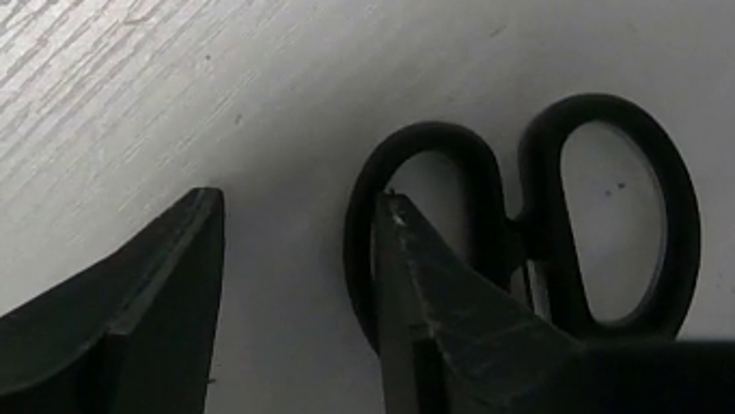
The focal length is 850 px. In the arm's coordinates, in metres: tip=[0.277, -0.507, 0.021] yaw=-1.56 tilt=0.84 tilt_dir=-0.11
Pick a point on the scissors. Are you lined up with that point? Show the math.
Scissors: pixel (527, 236)
Going straight down, the gripper lands at: (294, 207)
Offset right in the image ≈ 0.042 m
Offset up in the image ≈ -0.005 m
Image right, in the arm's axes = (cos(yaw), sin(yaw)) = (cos(-1.56), sin(-1.56)) = (0.011, -1.000)
Image up, in the arm's axes = (-sin(yaw), cos(yaw)) = (1.000, 0.011)
Move = offset right × image right + offset up × image up = 0.042 × (0.011, -1.000) + (-0.005) × (1.000, 0.011) = (-0.005, -0.042) m
Target = tip + move = (0.277, -0.507) + (-0.005, -0.042) = (0.272, -0.549) m
Length of the move = √((-0.005)² + (-0.042)²) = 0.042 m
Lined up (within 0.02 m)? 0.042 ≥ 0.02, so no
